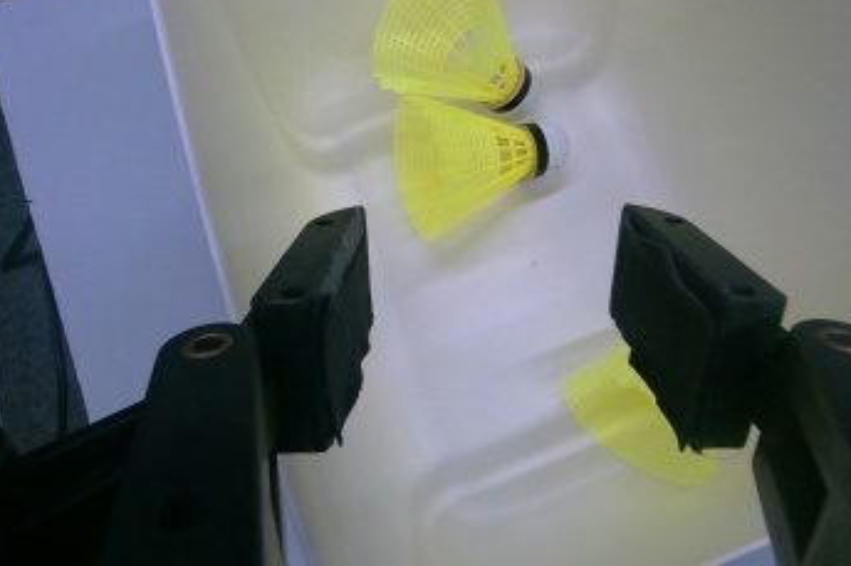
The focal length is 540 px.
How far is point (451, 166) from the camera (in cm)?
22.3
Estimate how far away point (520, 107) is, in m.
0.28
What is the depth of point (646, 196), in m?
0.27
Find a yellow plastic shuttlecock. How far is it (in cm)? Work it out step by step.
Location: (609, 394)
Edges: (589, 368), (681, 484)
Span in the image = sqrt((681 - 589)**2 + (484 - 368)**2) = 148 px
Real span ~ 6.8 cm
Distance = focal length * real span / span in the image = 540 * 6.8 / 148 = 24.8 cm
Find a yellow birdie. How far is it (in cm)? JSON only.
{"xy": [466, 154], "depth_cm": 22.6}
